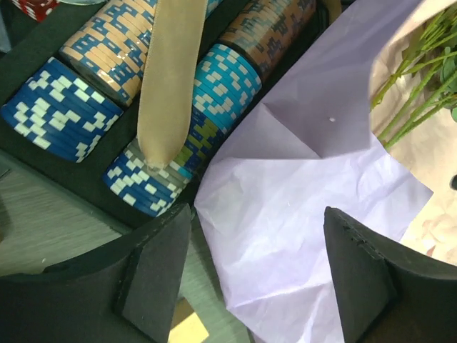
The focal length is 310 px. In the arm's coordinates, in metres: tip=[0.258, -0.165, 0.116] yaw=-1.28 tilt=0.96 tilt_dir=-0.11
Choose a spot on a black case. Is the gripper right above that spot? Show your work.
Black case: at (39, 38)
Going straight down, the gripper lands at: (225, 202)
Offset right in the picture ≈ -0.090 m
Offset up in the picture ≈ 0.081 m
Picture right, in the arm's axes = (cos(yaw), sin(yaw)) = (cos(-1.28), sin(-1.28)) = (0.287, -0.958)
Picture up, in the arm's axes = (-sin(yaw), cos(yaw)) = (0.958, 0.287)
Move = offset right × picture right + offset up × picture up = -0.090 × (0.287, -0.958) + 0.081 × (0.958, 0.287) = (0.052, 0.109) m
Target = tip + move = (0.258, -0.165) + (0.052, 0.109) = (0.310, -0.056) m
Length of the move = √(0.052² + 0.109²) = 0.121 m
Lined up (within 0.02 m)? 0.121 ≥ 0.02, so no
